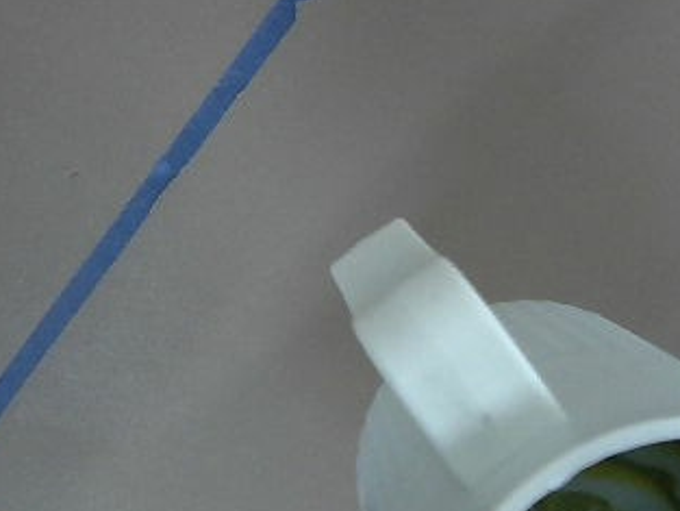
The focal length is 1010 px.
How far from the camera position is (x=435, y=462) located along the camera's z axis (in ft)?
0.596

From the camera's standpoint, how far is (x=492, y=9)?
0.356m

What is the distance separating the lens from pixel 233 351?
436 mm

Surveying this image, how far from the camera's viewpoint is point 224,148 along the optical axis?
1.228 feet

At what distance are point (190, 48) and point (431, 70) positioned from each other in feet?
0.289

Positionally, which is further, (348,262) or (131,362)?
(131,362)

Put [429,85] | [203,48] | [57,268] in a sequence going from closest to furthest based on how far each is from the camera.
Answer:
[203,48] < [429,85] < [57,268]

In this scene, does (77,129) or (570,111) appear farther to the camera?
(570,111)

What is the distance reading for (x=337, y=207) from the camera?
39.9 centimetres

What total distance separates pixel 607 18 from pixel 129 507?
309mm

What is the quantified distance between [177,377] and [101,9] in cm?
17.1

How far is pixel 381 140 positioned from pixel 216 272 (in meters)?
0.087

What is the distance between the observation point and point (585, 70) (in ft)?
1.241

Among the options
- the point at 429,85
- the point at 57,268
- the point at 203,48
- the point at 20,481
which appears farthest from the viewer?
the point at 20,481

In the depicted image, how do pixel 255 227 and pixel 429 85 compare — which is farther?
pixel 255 227

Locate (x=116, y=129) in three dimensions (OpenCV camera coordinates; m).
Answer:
(-0.080, -0.045, 0.362)

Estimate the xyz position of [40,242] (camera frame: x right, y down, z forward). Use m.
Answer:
(-0.114, -0.005, 0.387)

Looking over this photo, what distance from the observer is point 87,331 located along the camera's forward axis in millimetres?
417

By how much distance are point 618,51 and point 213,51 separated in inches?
5.95

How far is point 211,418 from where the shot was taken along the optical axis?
0.459m

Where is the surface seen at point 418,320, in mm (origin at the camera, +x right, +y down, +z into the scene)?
(13, 11, 173)

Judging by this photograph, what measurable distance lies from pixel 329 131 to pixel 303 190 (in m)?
0.028

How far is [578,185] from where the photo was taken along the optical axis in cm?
41.1
